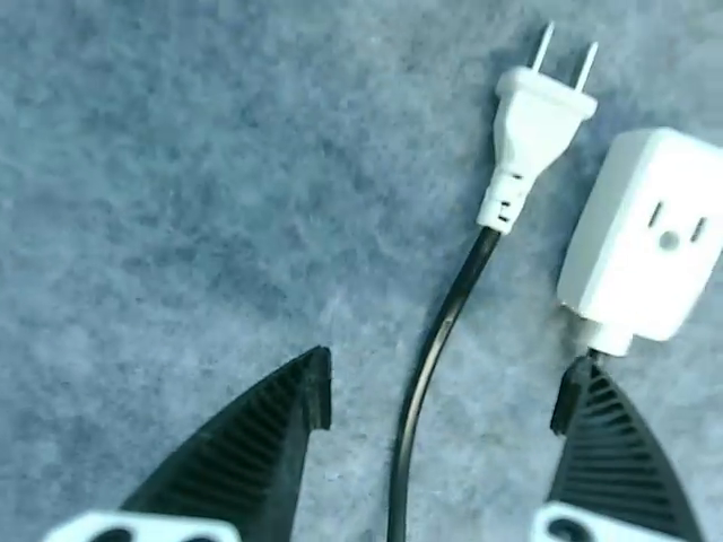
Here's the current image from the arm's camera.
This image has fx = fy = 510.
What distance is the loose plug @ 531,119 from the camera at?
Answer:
12.5 centimeters
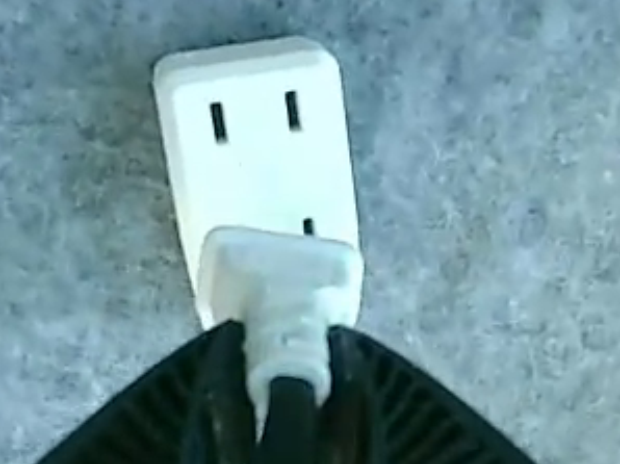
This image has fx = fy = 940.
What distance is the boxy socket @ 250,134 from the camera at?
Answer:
15.4 centimeters
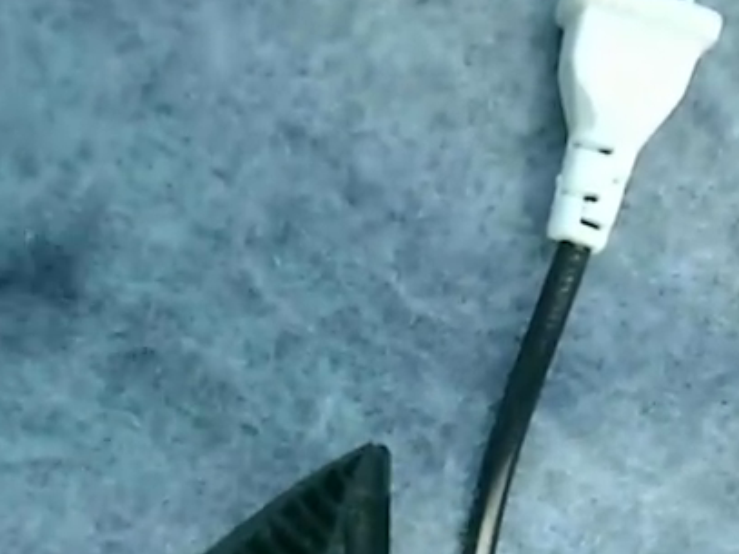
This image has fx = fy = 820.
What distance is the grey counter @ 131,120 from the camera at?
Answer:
12.6 centimeters
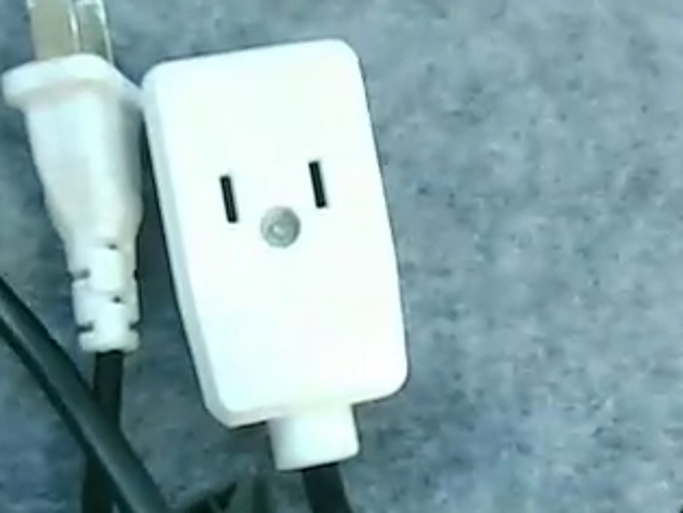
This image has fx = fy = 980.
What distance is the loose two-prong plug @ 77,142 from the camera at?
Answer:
13.6 centimeters
